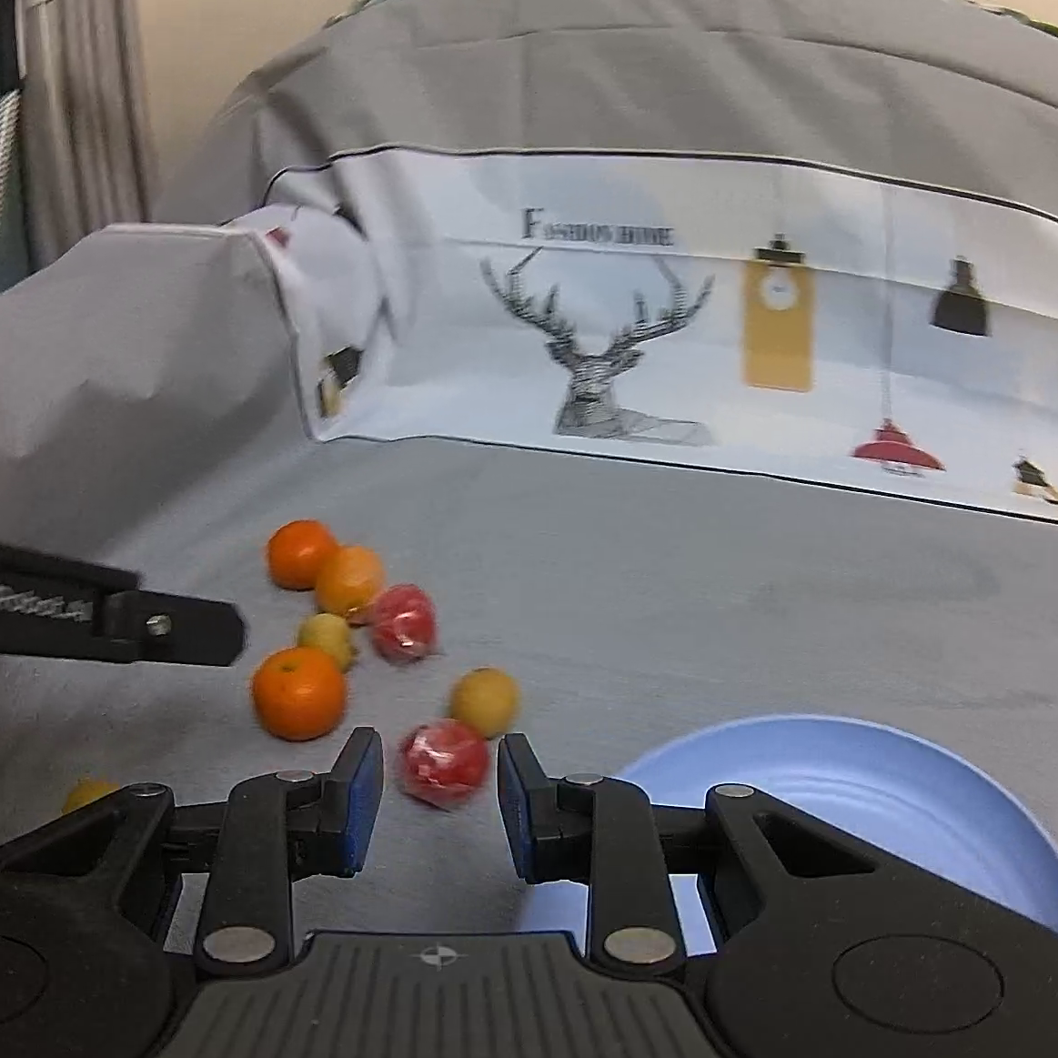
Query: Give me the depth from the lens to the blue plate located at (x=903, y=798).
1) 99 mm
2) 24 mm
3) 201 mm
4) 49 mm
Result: 3) 201 mm
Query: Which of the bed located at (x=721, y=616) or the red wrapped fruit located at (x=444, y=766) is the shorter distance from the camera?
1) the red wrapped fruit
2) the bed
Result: 1) the red wrapped fruit
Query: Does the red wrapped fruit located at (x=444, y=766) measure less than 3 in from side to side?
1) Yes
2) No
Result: 1) Yes
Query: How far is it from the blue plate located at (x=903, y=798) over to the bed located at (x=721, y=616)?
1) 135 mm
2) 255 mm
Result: 1) 135 mm
